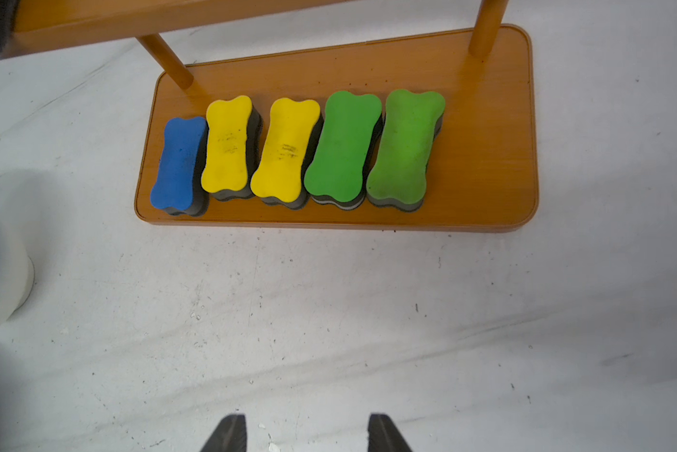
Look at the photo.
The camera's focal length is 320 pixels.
For the green eraser at x=396, y=184, the width is 3.2 centimeters.
The actual length of the green eraser at x=396, y=184 is close to 6.9 centimeters.
Of the blue eraser at x=178, y=194 and the green eraser at x=396, y=184, the camera is closer to the green eraser.
